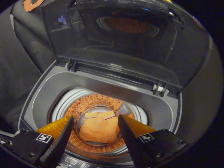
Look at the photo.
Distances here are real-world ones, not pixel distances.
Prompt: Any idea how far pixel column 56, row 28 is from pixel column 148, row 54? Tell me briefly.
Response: Around 21.1 cm.

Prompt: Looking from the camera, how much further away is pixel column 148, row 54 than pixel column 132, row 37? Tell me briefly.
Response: It's 2.1 cm deeper.

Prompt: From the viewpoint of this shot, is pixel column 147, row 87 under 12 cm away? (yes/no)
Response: no

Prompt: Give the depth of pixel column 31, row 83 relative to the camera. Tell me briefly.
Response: Roughly 67.2 cm from the viewpoint.

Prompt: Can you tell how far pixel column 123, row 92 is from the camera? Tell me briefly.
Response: Maybe 21.1 cm.

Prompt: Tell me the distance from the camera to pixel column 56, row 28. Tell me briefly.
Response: Roughly 12.2 cm.

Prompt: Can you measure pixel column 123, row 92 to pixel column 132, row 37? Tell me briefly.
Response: It comes to 14.4 cm.

